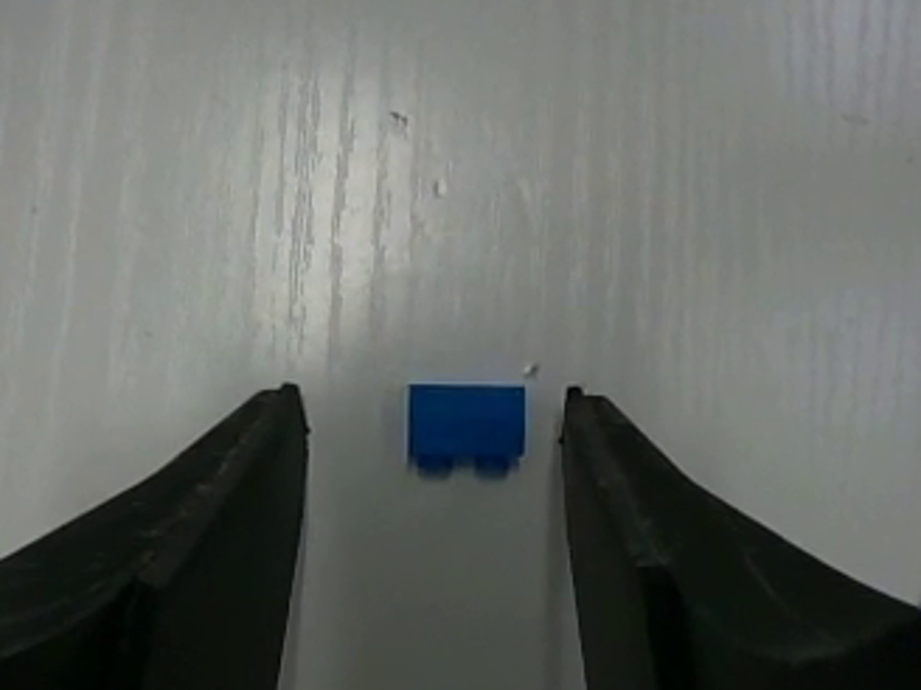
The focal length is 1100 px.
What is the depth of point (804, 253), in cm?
15.9
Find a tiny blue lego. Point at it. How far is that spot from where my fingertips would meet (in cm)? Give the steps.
Where the fingertips would meet: pixel (429, 421), depth ≈ 14.9 cm
Tiny blue lego: pixel (459, 424), depth ≈ 14.7 cm
Ahead = object depth − fingertip depth = 14.7 − 14.9 = -0.2 cm
Right of the fingertips ≈ 0.4 cm
Down from the fingertips ≈ 0.0 cm
Total distance = √(ahead² + right² + down²) = √((-0.2)² + 0.4² + 0.0²) = 0.4 cm
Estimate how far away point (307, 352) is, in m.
0.15
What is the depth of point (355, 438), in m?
0.15
